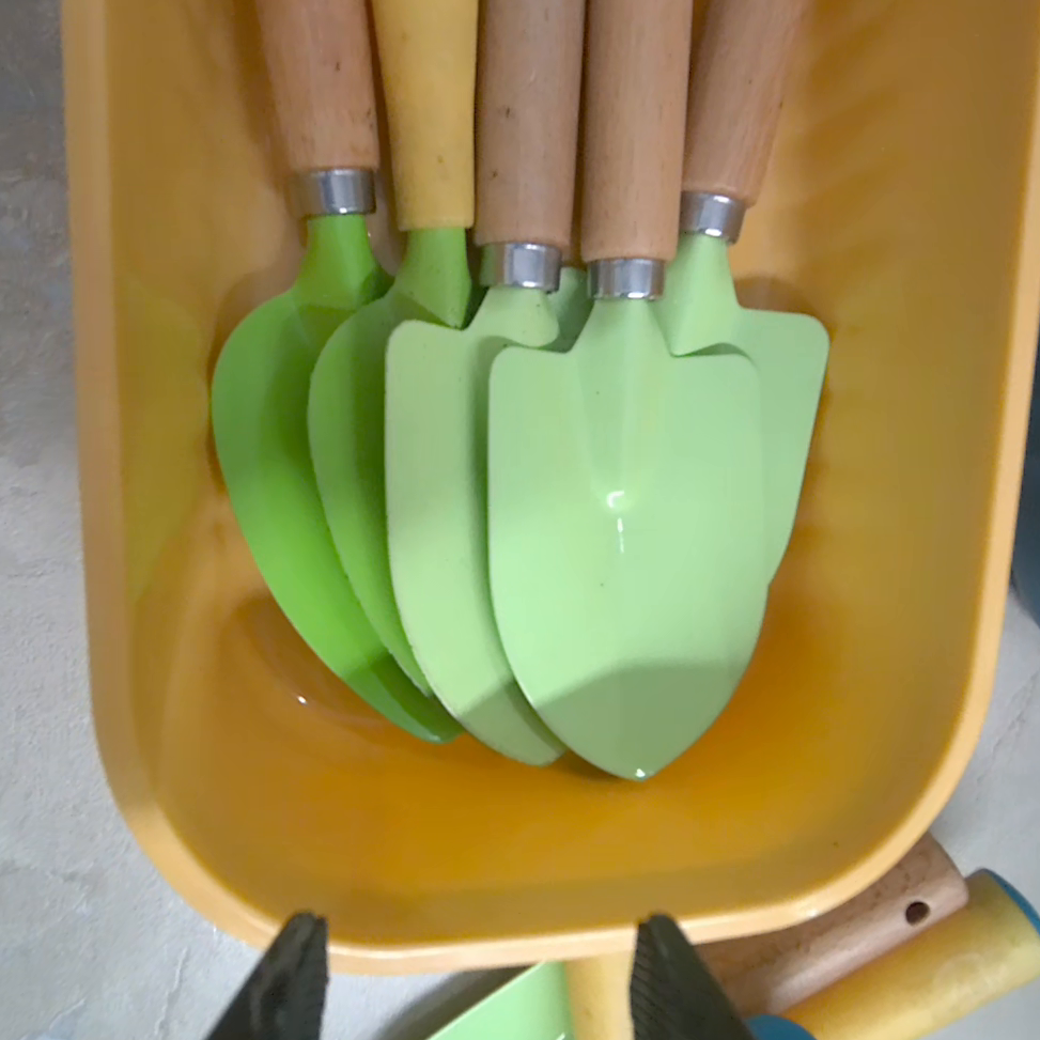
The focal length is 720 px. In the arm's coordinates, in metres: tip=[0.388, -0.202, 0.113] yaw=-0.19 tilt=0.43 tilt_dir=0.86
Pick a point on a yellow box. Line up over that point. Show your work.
Yellow box: at (461, 858)
Where the gripper would land: (433, 749)
Error right in the image ~ 0.003 m
Error up in the image ~ -0.014 m
Image right, in the arm's axes = (cos(yaw), sin(yaw)) = (cos(-0.19), sin(-0.19)) = (0.982, -0.189)
Image up, in the arm's axes = (-sin(yaw), cos(yaw)) = (0.189, 0.982)
Move = error right * image right + error up * image up = 0.003 * (0.982, -0.189) + (-0.014) * (0.189, 0.982) = (0.000, -0.014) m
Goal = tip + move = (0.388, -0.202) + (0.000, -0.014) = (0.388, -0.216) m
Length of the move = sqrt(0.000**2 + (-0.014)**2) = 0.014 m
Lined up before moving (within 0.02 m)? 0.014 < 0.02, so yes
